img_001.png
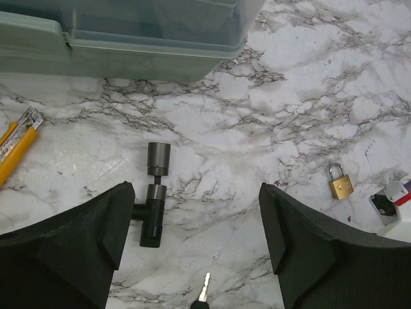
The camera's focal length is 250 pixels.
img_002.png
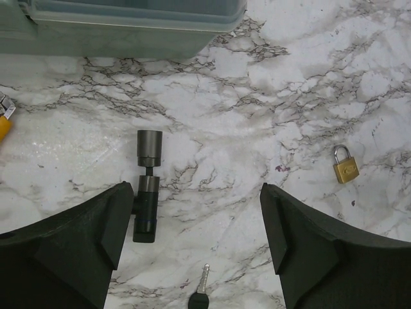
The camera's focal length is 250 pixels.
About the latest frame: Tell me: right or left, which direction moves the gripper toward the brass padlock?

right

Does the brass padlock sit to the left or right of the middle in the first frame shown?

right

